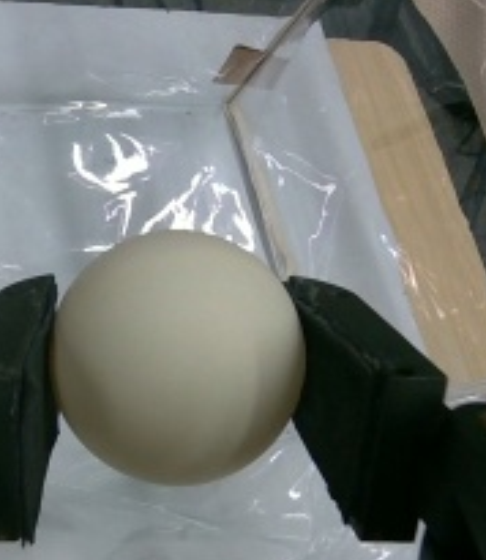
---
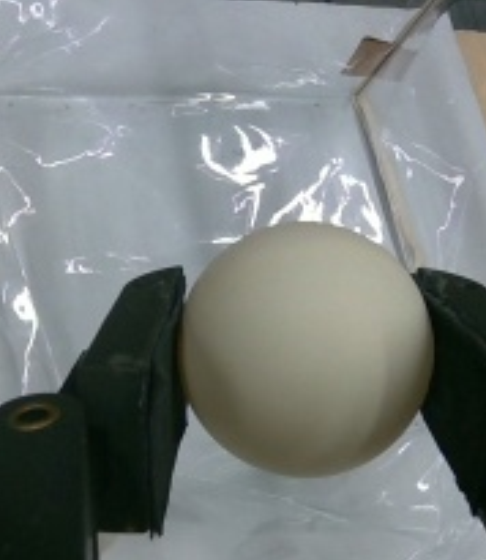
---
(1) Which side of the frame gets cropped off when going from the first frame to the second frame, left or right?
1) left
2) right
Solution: 2) right
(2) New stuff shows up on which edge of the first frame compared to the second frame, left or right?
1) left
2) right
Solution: 2) right
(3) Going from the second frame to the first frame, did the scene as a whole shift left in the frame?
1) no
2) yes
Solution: 2) yes
